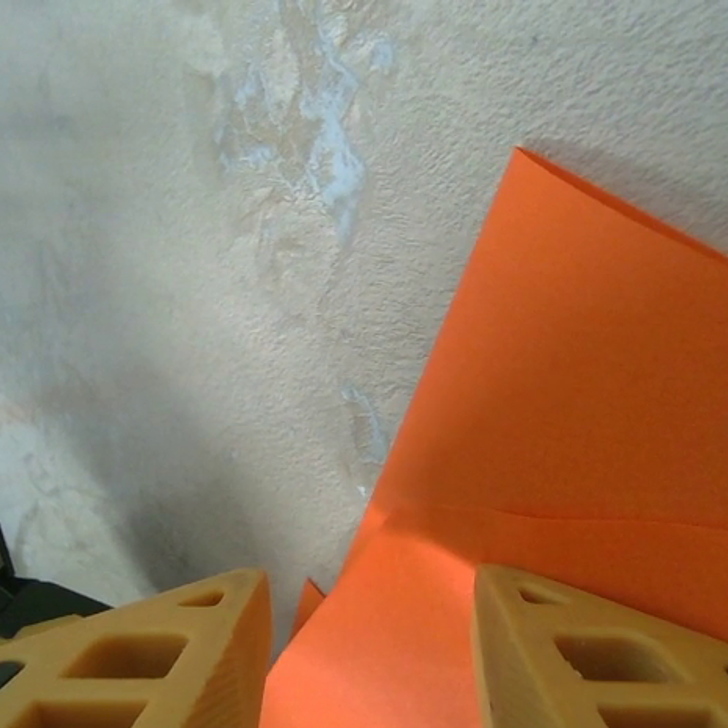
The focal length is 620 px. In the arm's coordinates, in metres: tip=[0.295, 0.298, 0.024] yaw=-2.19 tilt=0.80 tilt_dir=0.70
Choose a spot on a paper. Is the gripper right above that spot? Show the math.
Paper: pixel (623, 439)
Going straight down, the gripper lands at: (420, 565)
Offset right in the picture ≈ 0.030 m
Offset up in the picture ≈ 0.031 m
Picture right, in the arm's axes = (cos(yaw), sin(yaw)) = (cos(-2.19), sin(-2.19)) = (-0.580, -0.814)
Picture up, in the arm's axes = (-sin(yaw), cos(yaw)) = (0.814, -0.580)
Move = offset right × picture right + offset up × picture up = 0.030 × (-0.580, -0.814) + 0.031 × (0.814, -0.580) = (0.008, -0.042) m
Goal = tip + move = (0.295, 0.298) + (0.008, -0.042) = (0.303, 0.256) m
Distance to move = √(0.008² + (-0.042)²) = 0.043 m
Lined up (within 0.02 m)? 0.043 ≥ 0.02, so no
